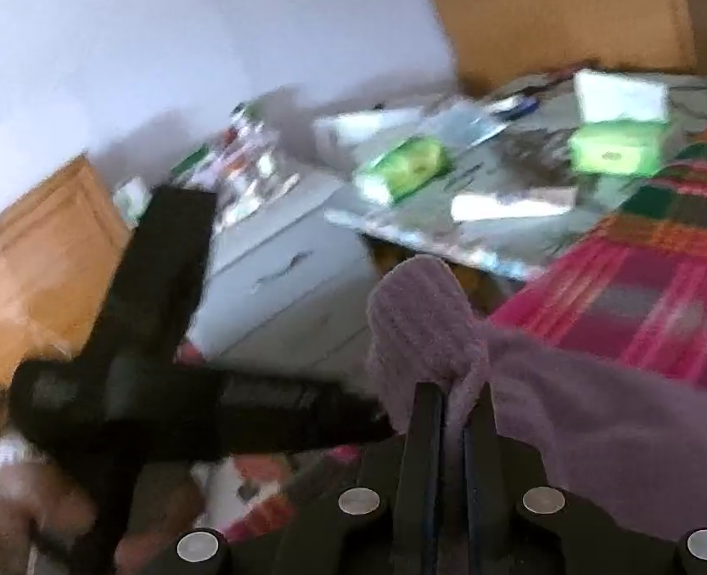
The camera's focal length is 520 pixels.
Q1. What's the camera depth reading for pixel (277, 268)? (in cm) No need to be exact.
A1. 99 cm

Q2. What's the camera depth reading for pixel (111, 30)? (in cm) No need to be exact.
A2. 110 cm

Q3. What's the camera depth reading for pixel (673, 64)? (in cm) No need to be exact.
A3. 85 cm

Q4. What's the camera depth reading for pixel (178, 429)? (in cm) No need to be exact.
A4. 17 cm

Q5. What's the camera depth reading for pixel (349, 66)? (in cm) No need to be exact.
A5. 139 cm

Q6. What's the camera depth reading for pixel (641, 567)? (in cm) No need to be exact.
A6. 6 cm

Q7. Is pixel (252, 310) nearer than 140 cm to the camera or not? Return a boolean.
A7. True

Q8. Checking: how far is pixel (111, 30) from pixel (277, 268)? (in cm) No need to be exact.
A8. 77 cm

